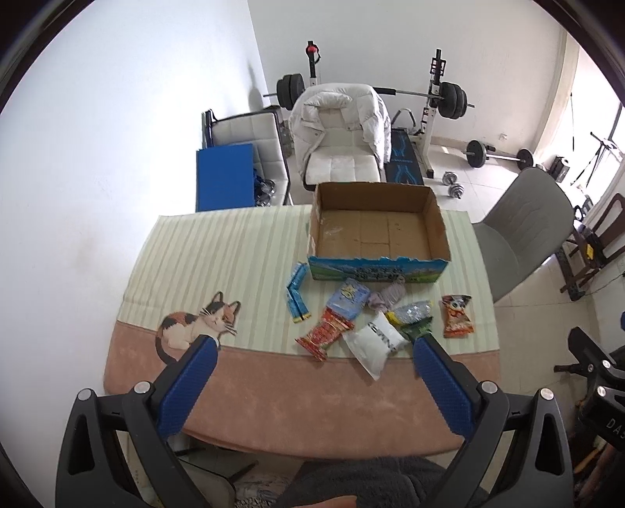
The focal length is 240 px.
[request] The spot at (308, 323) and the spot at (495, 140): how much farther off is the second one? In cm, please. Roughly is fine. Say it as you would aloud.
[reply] one hundred twenty centimetres
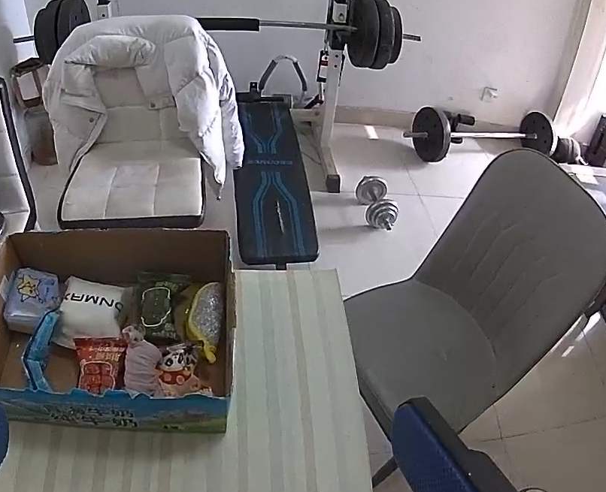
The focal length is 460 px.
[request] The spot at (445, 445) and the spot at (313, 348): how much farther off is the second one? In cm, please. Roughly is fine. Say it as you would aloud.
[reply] fifty-five centimetres
